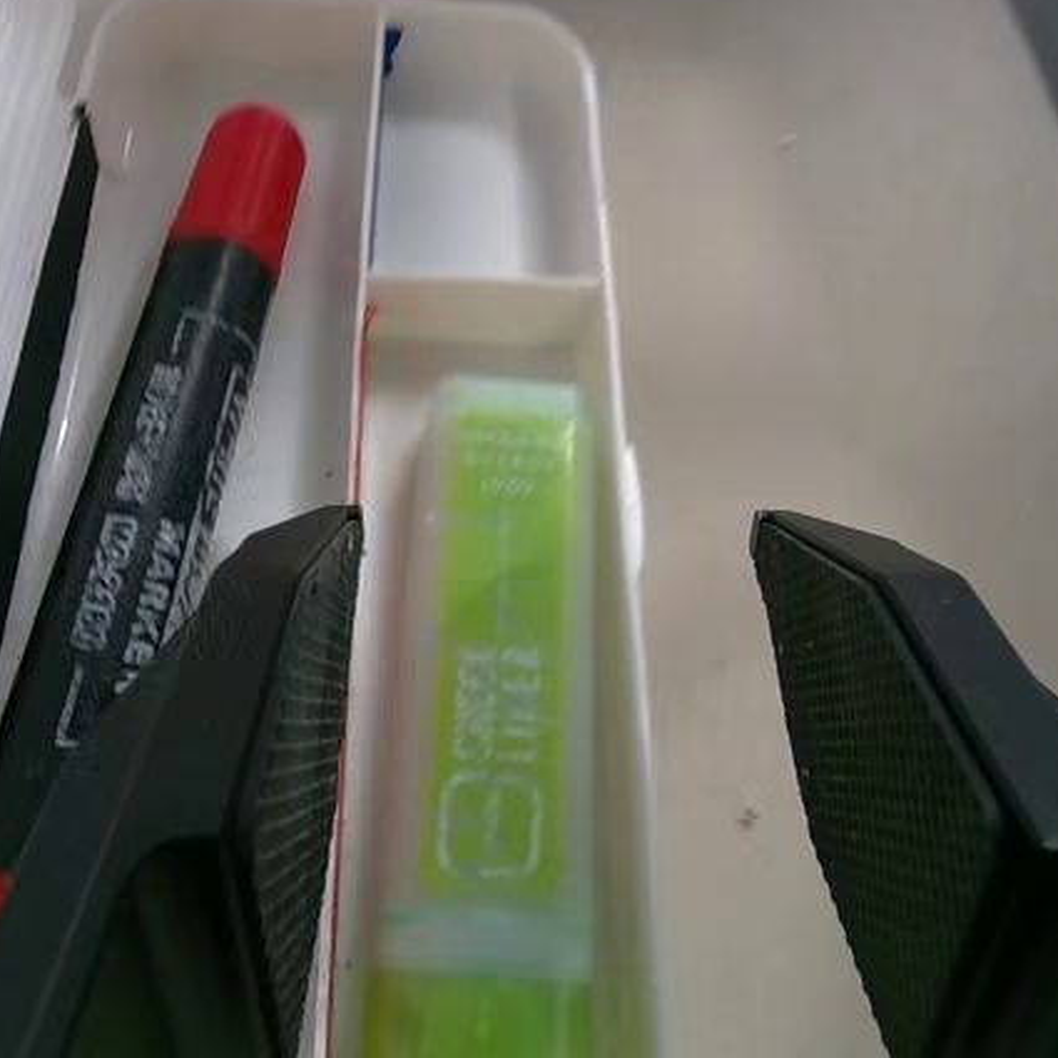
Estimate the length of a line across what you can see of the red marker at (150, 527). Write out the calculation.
Real size ≈ 1.7 cm
Opposite edges: (78, 502), (207, 547)
Apparent size = sqrt((207 - 78)^2 + (547 - 502)^2) = 137 px
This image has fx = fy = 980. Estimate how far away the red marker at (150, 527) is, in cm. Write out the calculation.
Depth = focal length * real size / apparent size = 980 * 1.7 / 137 = 12.2 cm
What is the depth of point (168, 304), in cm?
13.5
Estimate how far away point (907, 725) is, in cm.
6.8
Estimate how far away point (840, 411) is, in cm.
16.8
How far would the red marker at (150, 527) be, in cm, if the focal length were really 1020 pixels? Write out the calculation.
Depth = focal length * real size / apparent size = 1020 * 1.7 / 137 = 12.7 cm
